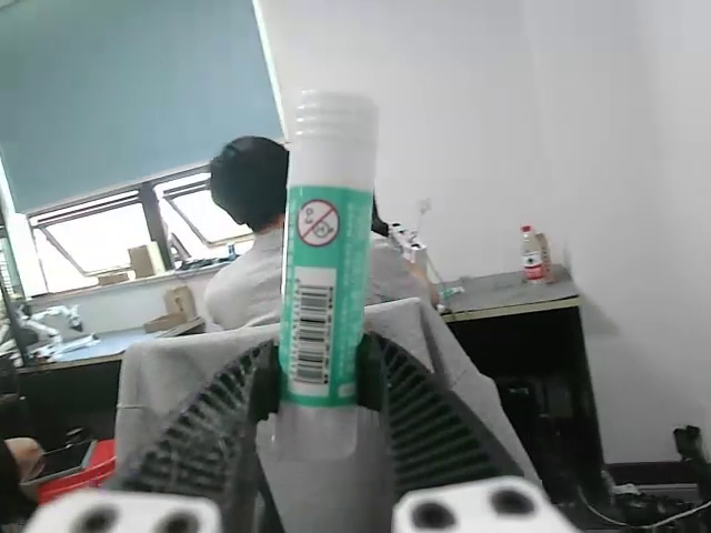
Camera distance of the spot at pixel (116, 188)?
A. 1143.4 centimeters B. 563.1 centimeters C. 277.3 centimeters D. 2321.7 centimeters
C
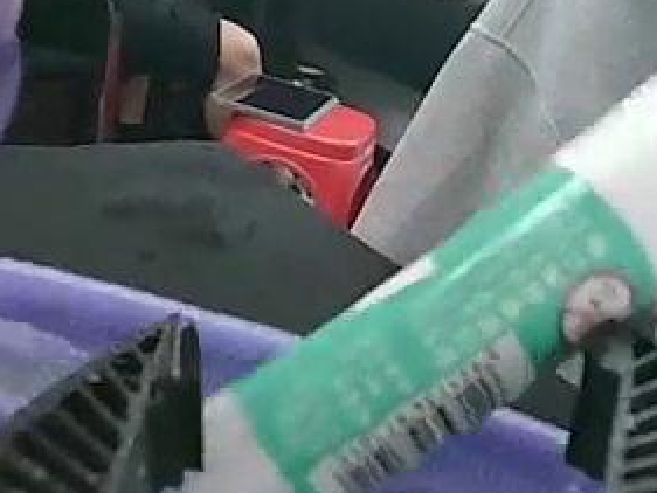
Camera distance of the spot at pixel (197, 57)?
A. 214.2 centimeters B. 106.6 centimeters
A
